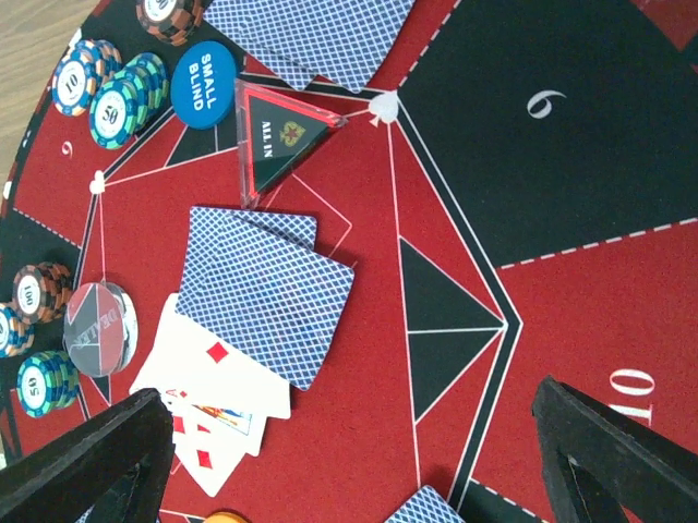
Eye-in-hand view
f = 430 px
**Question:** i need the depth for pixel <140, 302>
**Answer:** 26cm

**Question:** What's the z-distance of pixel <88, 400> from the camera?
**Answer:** 28cm

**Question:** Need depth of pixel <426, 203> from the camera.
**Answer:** 19cm

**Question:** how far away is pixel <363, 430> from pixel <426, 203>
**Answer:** 11cm

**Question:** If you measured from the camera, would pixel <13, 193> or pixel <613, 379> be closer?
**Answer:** pixel <613, 379>

